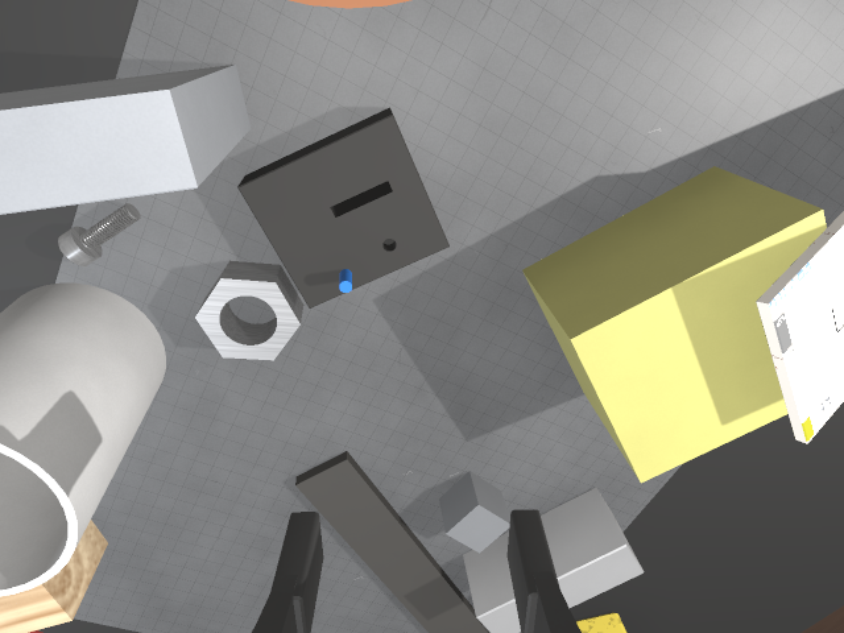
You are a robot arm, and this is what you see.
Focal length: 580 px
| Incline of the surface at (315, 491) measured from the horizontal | 0 degrees |
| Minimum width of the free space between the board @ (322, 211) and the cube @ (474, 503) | 0.139 m |
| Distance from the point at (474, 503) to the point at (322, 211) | 0.176 m |
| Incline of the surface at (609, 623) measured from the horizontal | 89 degrees |
